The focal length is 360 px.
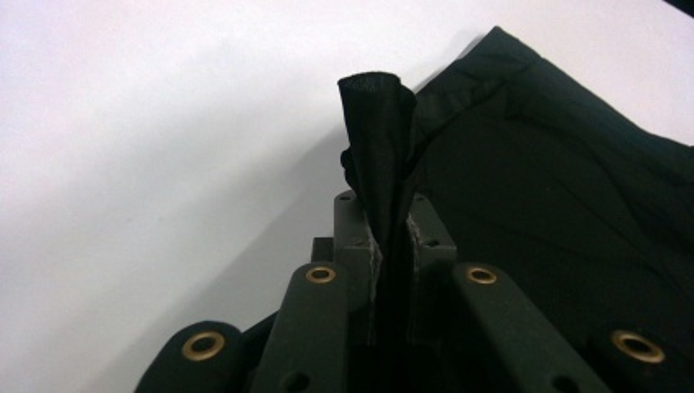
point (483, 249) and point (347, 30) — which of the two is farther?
point (347, 30)

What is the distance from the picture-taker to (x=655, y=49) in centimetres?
25.3

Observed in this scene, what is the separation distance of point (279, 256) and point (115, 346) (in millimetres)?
50

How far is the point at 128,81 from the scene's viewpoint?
136 millimetres

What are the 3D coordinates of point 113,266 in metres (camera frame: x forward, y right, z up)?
(0.104, -0.068, -0.021)

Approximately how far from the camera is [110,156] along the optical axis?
119 mm

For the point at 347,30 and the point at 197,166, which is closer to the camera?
the point at 197,166

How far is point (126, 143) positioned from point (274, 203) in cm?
5.6

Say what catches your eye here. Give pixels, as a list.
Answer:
- black cloth (377, 148)

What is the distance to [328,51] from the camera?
0.561 ft

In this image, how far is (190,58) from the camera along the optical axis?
0.148 meters

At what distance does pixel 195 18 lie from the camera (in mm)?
160

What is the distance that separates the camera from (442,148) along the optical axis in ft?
0.551

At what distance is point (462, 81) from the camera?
188mm

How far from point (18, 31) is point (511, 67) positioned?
228mm

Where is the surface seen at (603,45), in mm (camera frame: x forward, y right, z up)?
(239, 176, 103)

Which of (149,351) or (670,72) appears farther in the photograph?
(670,72)

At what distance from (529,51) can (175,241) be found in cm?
21.6
